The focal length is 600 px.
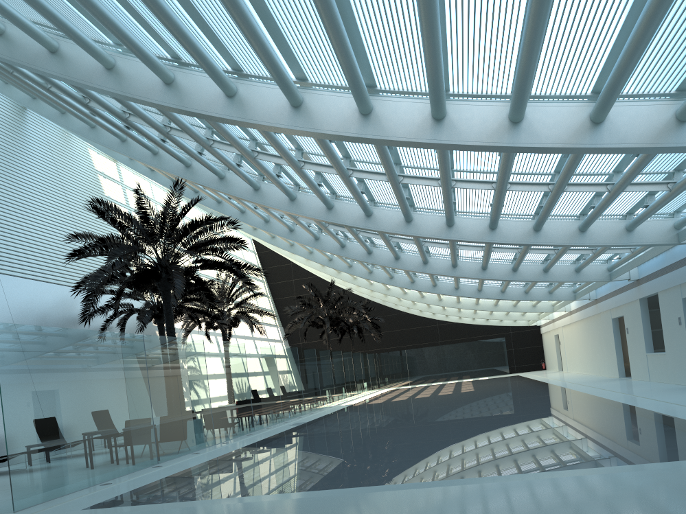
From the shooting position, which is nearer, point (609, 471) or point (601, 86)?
point (609, 471)

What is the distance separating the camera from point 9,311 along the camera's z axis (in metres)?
18.2

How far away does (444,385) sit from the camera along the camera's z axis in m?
37.1

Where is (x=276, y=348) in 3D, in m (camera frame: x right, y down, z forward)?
(-2.30, 3.13, 20.43)

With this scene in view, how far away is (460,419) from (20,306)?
45.7 feet

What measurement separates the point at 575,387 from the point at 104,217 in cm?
1578

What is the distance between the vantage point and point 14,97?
16938mm

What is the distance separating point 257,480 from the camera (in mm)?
8321

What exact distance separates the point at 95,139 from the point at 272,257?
3149 centimetres

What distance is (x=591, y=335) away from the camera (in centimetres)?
2637

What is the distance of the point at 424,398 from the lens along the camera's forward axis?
81.7ft

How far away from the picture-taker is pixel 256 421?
17.3 m

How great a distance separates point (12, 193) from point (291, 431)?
1284cm

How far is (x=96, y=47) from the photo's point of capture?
8752 mm

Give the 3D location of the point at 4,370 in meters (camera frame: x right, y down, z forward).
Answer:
(-4.73, 1.57, 8.23)

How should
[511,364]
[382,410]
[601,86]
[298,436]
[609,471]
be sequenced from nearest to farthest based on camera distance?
[609,471] → [601,86] → [298,436] → [382,410] → [511,364]

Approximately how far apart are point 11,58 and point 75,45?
107 centimetres

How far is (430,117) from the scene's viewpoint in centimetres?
811

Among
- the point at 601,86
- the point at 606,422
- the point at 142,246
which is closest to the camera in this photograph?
the point at 601,86

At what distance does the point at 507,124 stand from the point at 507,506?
4.81m

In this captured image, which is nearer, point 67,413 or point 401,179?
point 67,413

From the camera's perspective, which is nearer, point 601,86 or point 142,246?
point 601,86

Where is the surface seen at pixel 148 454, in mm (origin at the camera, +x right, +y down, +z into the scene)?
(-3824, 3844, 11281)
